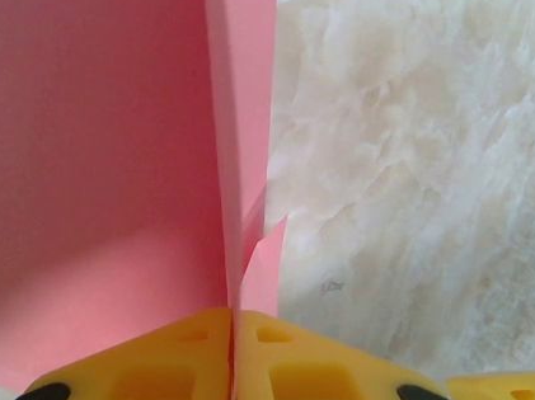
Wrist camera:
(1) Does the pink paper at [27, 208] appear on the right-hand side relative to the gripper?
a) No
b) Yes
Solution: a
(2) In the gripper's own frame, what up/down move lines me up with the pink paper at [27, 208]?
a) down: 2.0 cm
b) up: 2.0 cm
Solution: b
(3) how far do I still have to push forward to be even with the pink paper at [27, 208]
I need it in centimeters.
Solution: 1.1 cm
